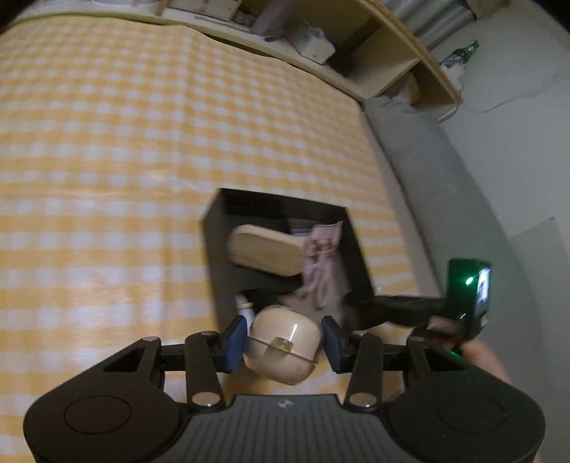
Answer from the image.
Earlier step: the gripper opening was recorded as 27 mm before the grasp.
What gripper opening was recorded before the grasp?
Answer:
27 mm
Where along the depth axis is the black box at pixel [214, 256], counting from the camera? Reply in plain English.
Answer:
The estimated depth of the black box at pixel [214, 256] from the camera is 27.0 cm.
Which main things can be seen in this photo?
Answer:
Black grippers, shiny rounded object, dark open box, beige and pink items, checked cloth, shelf, hand
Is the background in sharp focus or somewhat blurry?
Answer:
Somewhat blurry
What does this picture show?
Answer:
A black gripper holds a shiny rounded object near an open dark box of small items on a checked cloth, with a second gripper at the right.
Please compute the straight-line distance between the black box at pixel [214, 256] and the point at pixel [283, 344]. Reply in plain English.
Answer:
The distance separating the black box at pixel [214, 256] and the point at pixel [283, 344] is roughly 16.6 cm.
